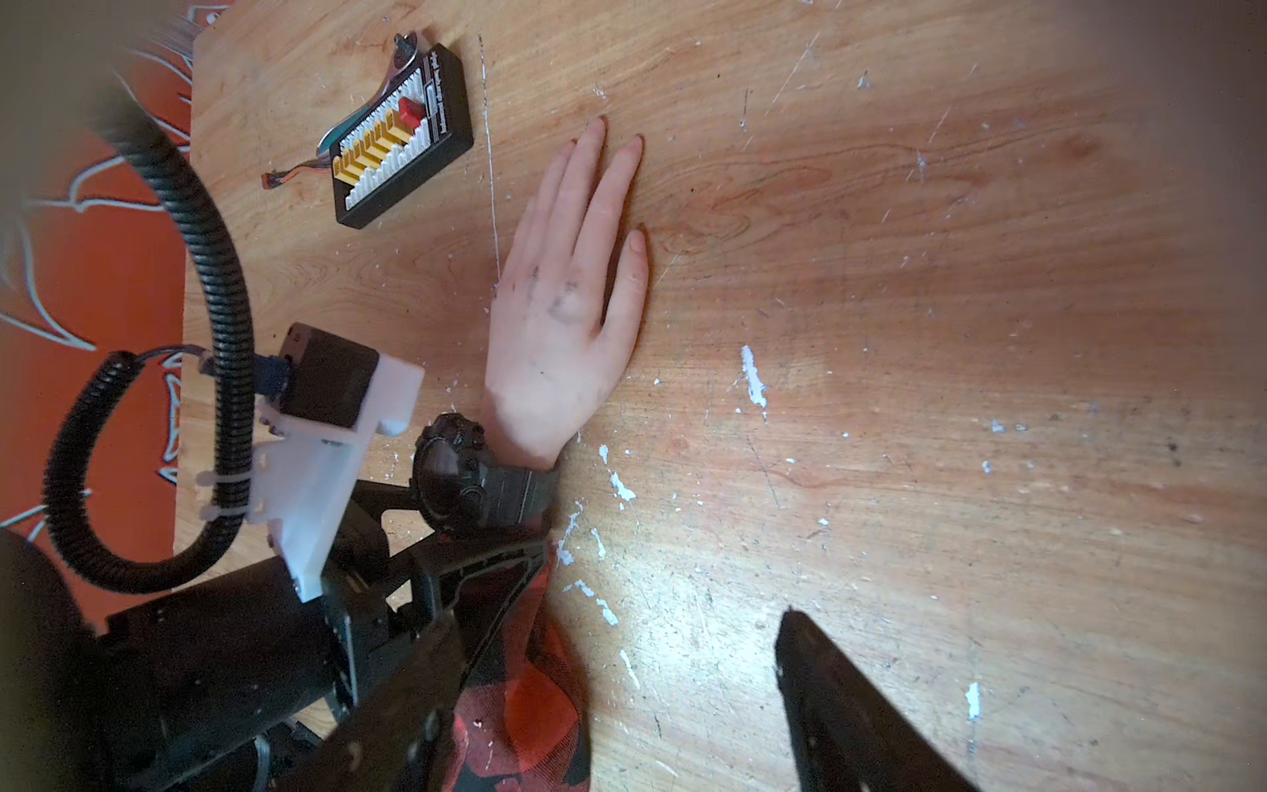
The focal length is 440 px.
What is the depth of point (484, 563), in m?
0.202
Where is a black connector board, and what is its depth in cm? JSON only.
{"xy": [402, 136], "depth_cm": 32.2}
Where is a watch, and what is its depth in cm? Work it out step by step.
Pixel: (467, 481)
Edges: (415, 451), (537, 526)
Size in pixels = sqrt((537 - 415)^2 + (526 - 451)^2) = 143 px
Real size ≈ 7.2 cm
Distance from the camera = focal length * real size / size in pixels = 440 * 7.2 / 143 = 22.2 cm
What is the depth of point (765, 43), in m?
0.213
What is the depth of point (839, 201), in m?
0.195
